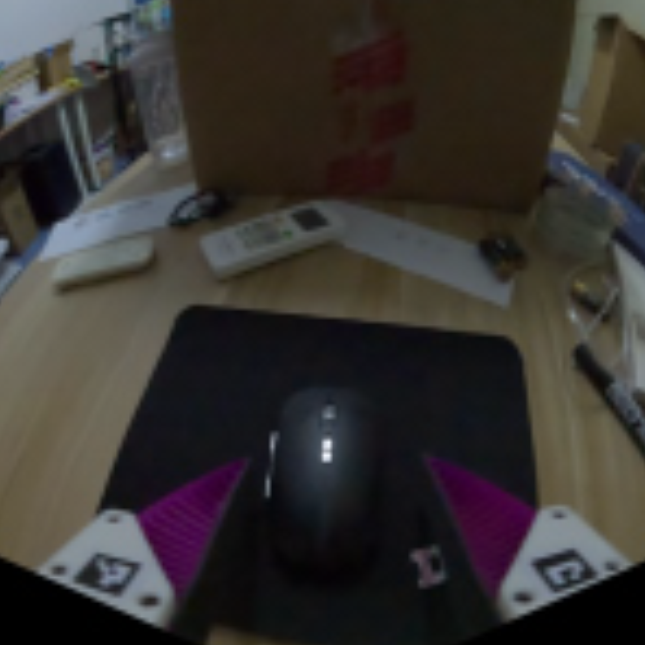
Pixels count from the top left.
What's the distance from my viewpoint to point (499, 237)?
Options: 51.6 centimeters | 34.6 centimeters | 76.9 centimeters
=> 34.6 centimeters
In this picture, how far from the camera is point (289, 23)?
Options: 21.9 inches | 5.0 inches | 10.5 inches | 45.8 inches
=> 10.5 inches
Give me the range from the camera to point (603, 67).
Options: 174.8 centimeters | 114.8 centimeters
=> 114.8 centimeters
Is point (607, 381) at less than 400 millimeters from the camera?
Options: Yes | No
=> Yes
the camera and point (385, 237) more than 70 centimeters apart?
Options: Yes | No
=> No
